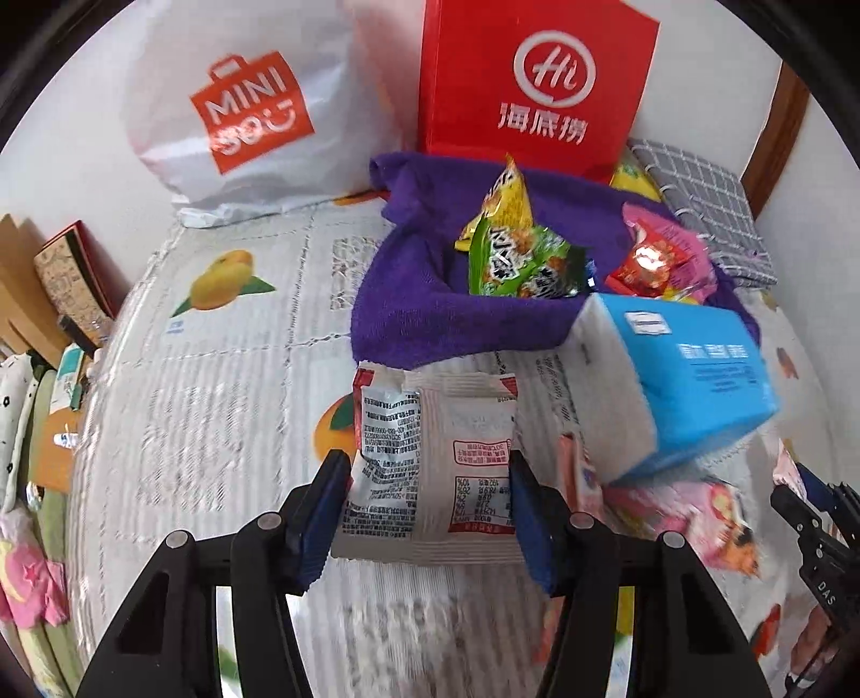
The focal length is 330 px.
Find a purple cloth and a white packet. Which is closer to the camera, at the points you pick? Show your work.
Purple cloth: pixel (416, 313), depth ≈ 16.2 cm
White packet: pixel (428, 497), depth ≈ 9.8 cm
Comparison: 9.8 < 16.2
Closer to the camera: white packet
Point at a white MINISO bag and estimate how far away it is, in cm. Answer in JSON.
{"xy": [258, 129], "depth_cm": 18.5}
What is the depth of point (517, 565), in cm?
13.0
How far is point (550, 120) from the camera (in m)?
0.24
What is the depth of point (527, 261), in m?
0.18
